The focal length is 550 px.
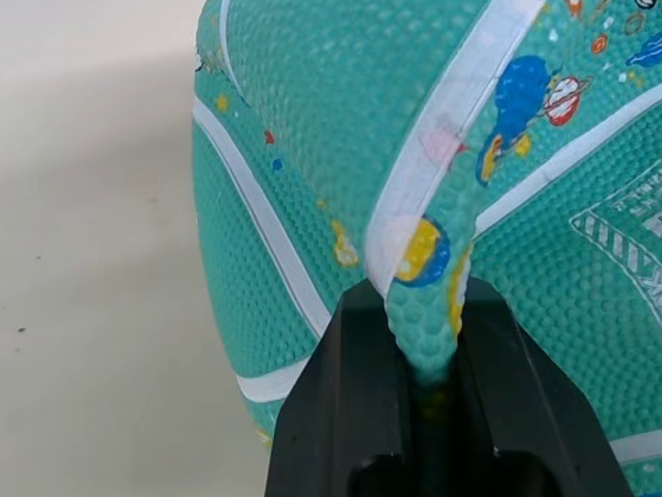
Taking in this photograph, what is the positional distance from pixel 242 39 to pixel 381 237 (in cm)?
5.6

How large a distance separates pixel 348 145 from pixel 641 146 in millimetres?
97

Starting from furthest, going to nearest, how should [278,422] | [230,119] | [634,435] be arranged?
[230,119], [634,435], [278,422]

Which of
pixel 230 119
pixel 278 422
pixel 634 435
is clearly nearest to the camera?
pixel 278 422

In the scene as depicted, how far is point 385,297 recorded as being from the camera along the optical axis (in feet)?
0.232

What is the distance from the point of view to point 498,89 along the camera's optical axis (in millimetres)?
71

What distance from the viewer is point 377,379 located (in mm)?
63

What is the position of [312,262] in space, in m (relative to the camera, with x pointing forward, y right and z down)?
(0.114, -0.004, 0.003)

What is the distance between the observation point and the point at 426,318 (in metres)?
0.067

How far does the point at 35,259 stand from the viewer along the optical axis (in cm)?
24.4

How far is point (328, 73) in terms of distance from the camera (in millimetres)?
83

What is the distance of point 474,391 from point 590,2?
2.33 inches

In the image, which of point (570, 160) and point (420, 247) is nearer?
point (420, 247)

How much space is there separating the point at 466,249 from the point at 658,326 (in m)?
0.062

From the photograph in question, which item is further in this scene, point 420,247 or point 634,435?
point 634,435

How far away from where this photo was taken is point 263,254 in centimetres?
12.5

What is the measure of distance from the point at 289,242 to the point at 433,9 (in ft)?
0.196

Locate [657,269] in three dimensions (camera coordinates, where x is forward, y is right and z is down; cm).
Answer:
(11.2, 6.9, 0.4)

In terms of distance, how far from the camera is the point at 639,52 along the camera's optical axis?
146 mm

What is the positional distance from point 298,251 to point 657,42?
0.118m

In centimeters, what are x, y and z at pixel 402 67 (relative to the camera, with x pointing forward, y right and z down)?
(7.5, 1.0, -2.5)

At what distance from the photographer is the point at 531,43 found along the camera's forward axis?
73 millimetres

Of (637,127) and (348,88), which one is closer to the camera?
(348,88)
